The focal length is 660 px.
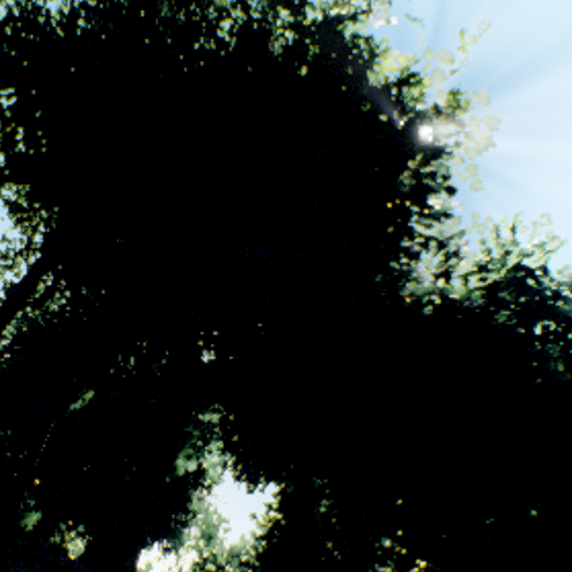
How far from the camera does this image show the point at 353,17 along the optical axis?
2000 centimetres

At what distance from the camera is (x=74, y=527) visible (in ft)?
194

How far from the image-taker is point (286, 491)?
41.2 m

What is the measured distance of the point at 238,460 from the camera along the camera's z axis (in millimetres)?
35081

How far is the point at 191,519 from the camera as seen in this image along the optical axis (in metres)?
54.1

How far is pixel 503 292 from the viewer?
28.6 m
